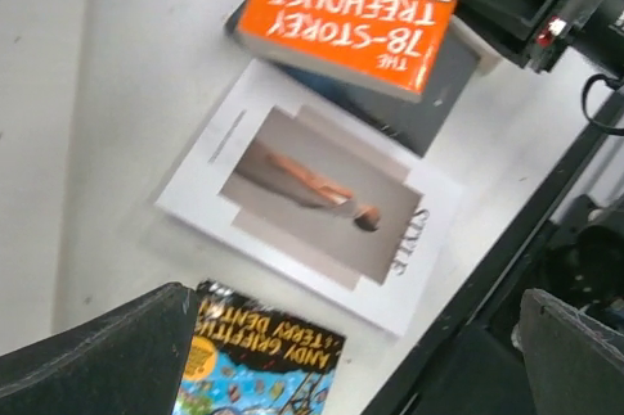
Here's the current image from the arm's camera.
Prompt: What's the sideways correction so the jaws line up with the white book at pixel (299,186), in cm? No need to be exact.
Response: Close to 6 cm to the left.

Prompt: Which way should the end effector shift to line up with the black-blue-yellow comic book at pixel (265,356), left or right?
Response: My answer: left.

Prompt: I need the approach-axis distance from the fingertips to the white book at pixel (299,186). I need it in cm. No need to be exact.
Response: 24 cm or so.

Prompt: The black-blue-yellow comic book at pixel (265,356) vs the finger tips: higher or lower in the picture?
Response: In the picture, the black-blue-yellow comic book at pixel (265,356) appears lower than the finger tips.

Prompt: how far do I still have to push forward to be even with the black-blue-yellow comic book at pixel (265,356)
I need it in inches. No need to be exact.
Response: Around 5 in forward.

